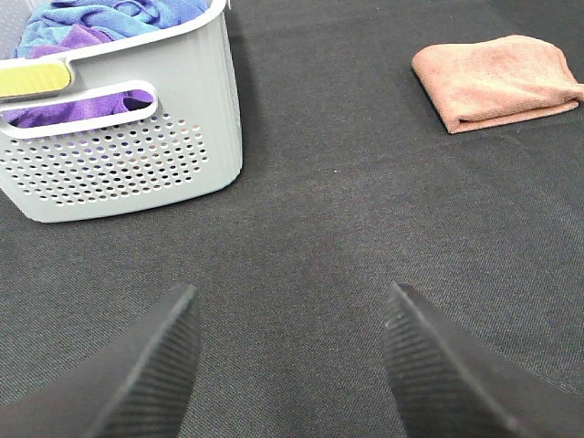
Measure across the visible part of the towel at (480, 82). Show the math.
Real span ≈ 17.1 cm
Edge pixels: (427, 92), (567, 66)
Span in pixels = √((567 - 427)² + (92 - 66)²) = 142 px
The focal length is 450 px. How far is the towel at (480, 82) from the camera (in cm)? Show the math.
Distance from the camera = focal length · real span / span in pixels = 450 · 17.1 / 142 = 54.2 cm
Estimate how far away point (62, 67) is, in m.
0.317
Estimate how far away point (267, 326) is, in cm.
37.3
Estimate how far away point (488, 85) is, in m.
0.519
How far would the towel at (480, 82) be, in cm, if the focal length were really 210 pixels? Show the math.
Distance from the camera = focal length · real span / span in pixels = 210 · 17.1 / 142 = 25.3 cm
